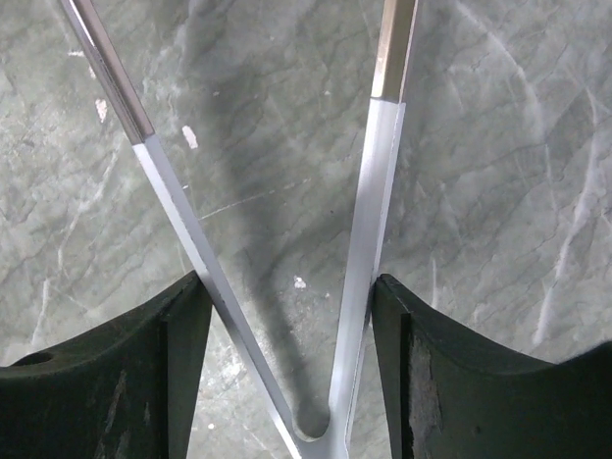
Distance from pixel column 299, row 68 to pixel column 76, row 42, in millimeters? No need to be exact.
Answer: 75 mm
Distance from pixel column 137, row 178 to pixel column 223, row 167, in millimeters? No need to be exact.
Answer: 32 mm
Distance from pixel column 568, row 114 to pixel column 76, row 33, in millimeters? No need to be exact.
Answer: 163 mm
How far does the camera sit from pixel column 137, row 178, in millimeters? No need to be exact.
Answer: 155 mm
Depth reading at pixel column 349, row 201, in millimeters? No need to be exact.
Answer: 155 mm
